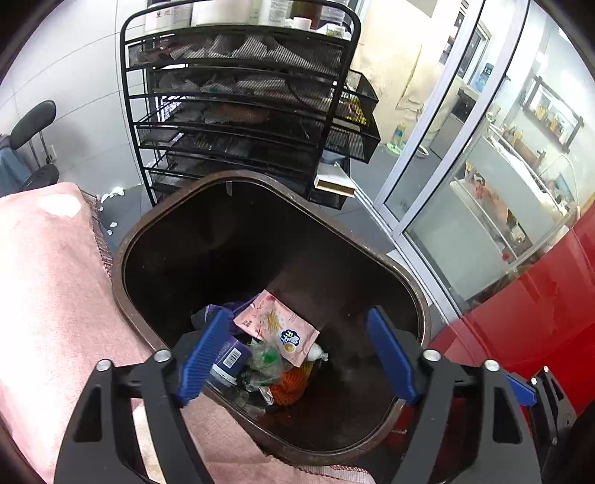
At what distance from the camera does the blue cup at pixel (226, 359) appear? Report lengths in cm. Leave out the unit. 30.3
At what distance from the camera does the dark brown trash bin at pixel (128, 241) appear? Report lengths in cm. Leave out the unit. 17.5
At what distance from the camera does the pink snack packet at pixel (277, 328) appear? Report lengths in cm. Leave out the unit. 37.6
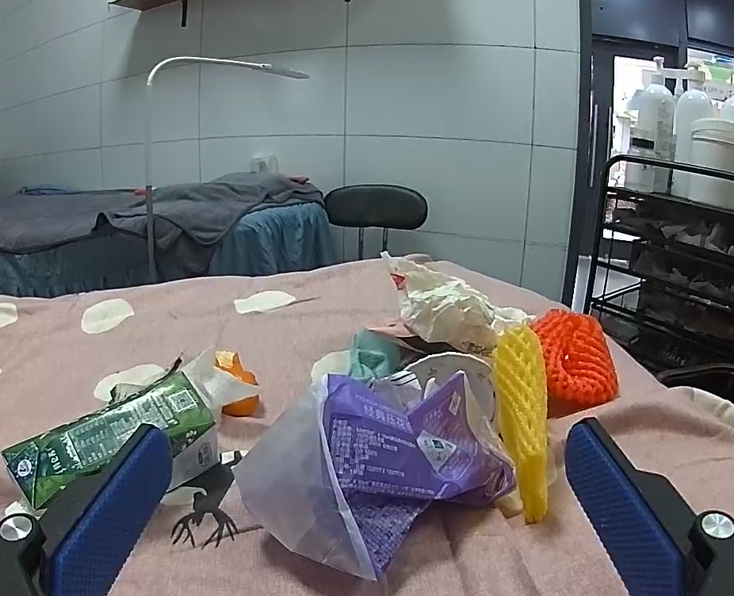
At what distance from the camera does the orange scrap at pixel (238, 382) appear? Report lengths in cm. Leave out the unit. 31.2
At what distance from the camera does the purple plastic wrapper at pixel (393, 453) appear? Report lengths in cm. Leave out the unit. 20.1
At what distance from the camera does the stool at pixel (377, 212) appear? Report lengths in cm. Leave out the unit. 143.2
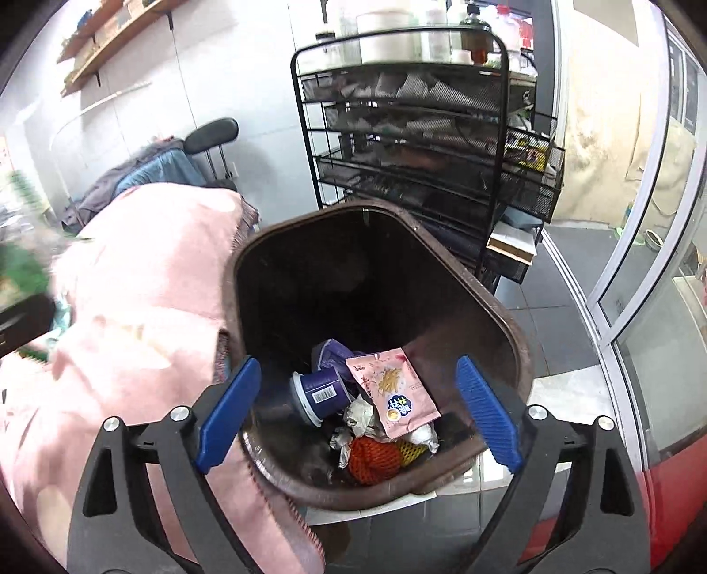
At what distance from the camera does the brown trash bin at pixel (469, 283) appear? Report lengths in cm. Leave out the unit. 21.9
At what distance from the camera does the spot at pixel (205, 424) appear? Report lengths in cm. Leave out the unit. 6.5
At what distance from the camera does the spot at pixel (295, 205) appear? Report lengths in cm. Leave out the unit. 135.3
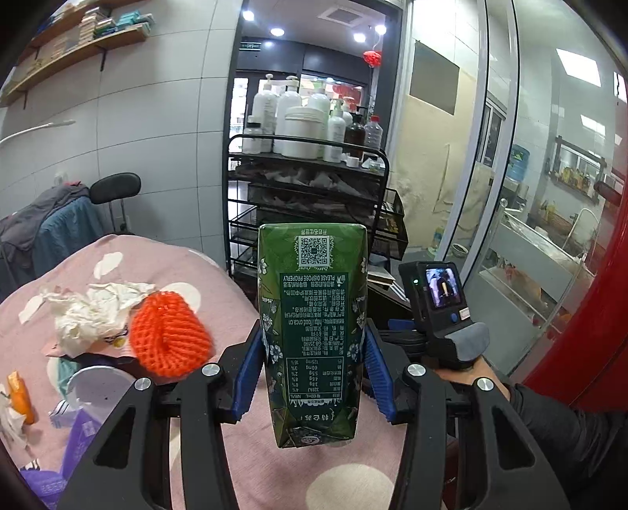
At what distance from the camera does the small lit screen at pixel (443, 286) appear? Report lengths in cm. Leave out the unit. 23.4
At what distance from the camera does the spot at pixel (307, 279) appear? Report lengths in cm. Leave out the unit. 9.4
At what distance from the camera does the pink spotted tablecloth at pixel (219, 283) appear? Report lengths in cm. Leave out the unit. 32.5
